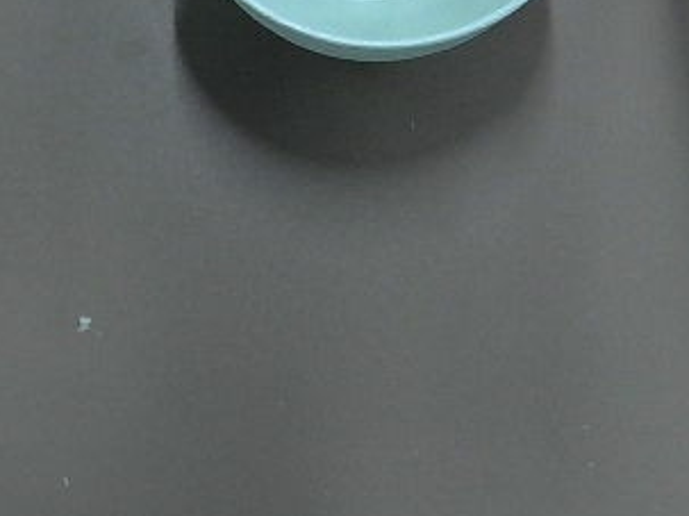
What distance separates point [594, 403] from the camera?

36.5 cm

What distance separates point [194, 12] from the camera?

38.0 cm

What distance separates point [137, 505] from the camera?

35.1 cm

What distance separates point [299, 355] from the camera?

36.1 cm

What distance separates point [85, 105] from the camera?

37.2 cm

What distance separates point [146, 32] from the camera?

37.7 cm

